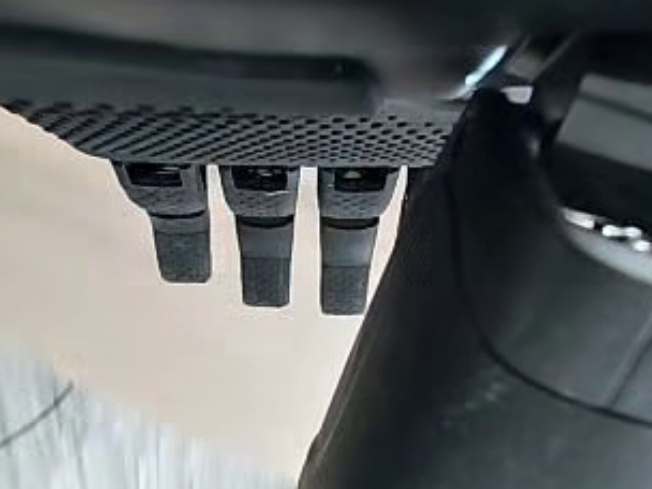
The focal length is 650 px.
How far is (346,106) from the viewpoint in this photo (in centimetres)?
6.3

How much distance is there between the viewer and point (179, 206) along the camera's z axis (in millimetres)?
161

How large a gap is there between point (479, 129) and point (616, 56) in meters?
0.012

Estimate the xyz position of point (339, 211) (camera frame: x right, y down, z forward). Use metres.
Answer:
(0.003, -0.007, 0.155)

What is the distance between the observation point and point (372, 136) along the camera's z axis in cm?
9.3

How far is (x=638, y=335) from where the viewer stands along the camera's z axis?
0.157ft

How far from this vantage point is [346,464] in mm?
61

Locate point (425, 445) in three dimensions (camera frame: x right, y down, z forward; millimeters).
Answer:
(9, 17, 55)

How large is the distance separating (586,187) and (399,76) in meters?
0.018

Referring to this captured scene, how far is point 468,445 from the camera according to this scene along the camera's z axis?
0.175 feet

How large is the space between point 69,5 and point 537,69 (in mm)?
38

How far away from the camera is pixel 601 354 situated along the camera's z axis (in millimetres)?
49

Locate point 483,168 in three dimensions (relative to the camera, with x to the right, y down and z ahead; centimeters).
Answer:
(1.3, -0.6, 5.4)

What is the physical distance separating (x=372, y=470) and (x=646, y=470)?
2.3 cm

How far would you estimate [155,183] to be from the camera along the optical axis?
14.8cm

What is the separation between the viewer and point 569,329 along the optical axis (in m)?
0.048

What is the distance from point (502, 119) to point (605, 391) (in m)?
0.023
